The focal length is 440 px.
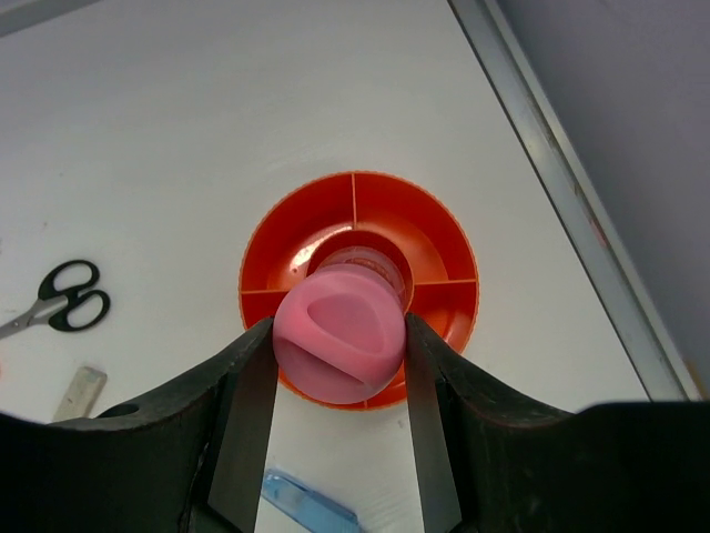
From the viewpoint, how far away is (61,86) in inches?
15.11

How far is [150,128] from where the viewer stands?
37.9 cm

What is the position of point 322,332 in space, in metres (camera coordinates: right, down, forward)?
(-0.011, 0.019, 0.134)

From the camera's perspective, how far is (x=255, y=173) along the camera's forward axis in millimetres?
373

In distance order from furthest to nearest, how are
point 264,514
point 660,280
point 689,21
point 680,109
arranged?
1. point 660,280
2. point 264,514
3. point 680,109
4. point 689,21

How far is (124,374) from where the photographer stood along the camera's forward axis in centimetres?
34.9

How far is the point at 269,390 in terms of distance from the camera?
0.125 meters

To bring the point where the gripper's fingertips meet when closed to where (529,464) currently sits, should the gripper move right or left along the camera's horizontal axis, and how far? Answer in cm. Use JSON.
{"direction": "right", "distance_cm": 2.4}

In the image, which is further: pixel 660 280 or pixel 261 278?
pixel 660 280

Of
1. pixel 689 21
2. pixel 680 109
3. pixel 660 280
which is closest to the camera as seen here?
pixel 689 21

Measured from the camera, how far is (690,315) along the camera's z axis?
347 mm

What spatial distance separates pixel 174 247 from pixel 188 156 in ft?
0.262

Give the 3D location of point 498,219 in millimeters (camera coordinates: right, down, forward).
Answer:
(119, -42, 368)

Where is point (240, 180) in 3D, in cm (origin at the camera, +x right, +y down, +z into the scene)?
(-10.0, -7.6, 37.2)

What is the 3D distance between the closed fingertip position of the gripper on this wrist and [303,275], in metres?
0.149

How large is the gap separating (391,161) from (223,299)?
182 mm

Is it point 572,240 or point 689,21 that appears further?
point 572,240

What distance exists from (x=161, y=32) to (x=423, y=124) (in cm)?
25.0

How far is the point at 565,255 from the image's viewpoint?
364 mm

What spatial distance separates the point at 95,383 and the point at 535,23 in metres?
0.479

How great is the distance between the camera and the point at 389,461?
34.1cm

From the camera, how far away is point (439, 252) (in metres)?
0.284

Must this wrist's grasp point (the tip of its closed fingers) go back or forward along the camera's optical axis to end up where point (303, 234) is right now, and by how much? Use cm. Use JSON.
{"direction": "forward", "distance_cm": 14.5}

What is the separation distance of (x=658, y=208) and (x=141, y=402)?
1.255 feet

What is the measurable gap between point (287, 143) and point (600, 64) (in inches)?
10.11

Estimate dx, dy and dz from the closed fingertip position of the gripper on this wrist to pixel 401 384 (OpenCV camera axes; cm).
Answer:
(3.2, 5.1, 11.8)
